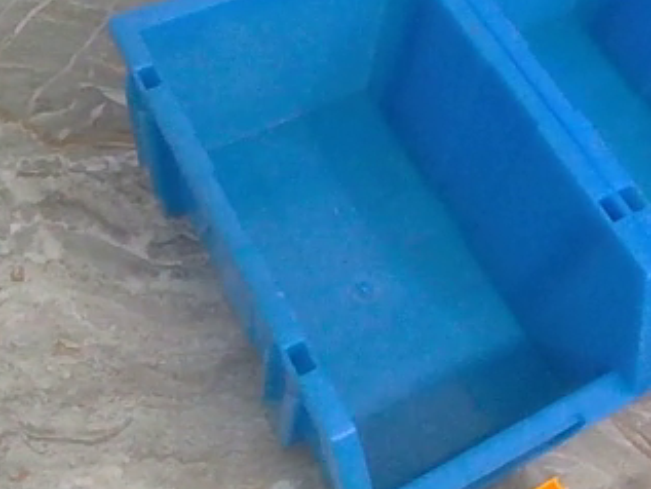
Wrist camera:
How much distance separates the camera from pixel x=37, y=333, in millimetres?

395 mm from the camera.

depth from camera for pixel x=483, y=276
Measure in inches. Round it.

Close to 17 in.

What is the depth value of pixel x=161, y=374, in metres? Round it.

0.39 m, roughly.

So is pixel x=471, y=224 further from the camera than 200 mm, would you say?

yes

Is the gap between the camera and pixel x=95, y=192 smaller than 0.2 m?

no

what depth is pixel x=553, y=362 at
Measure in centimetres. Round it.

Depth: 40 cm.

